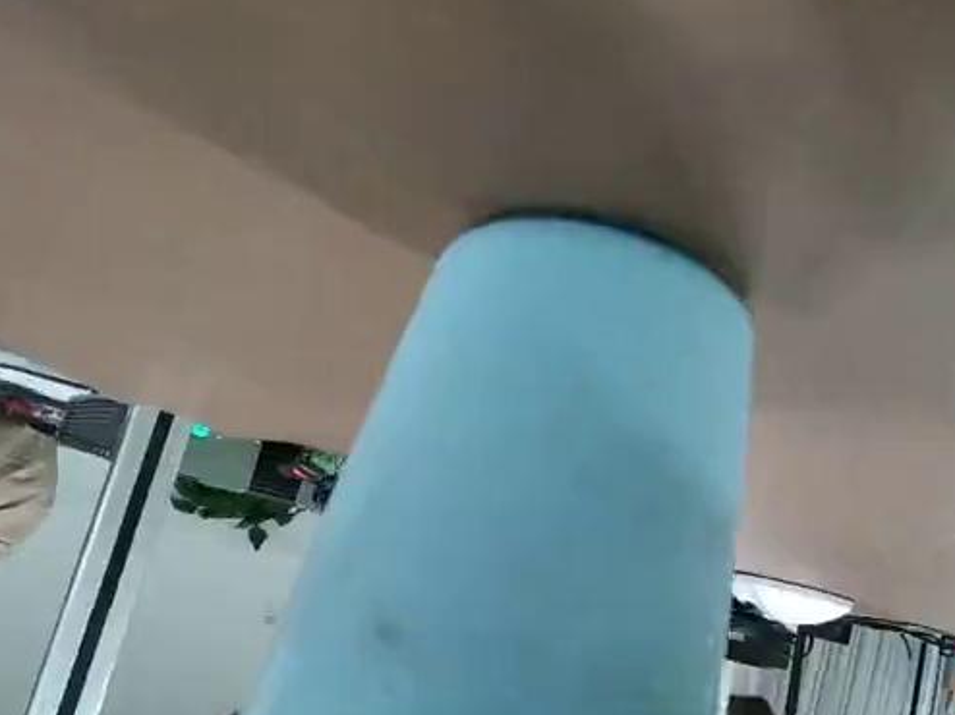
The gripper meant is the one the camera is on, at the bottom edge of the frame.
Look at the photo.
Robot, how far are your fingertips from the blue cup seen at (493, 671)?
7.5 cm.
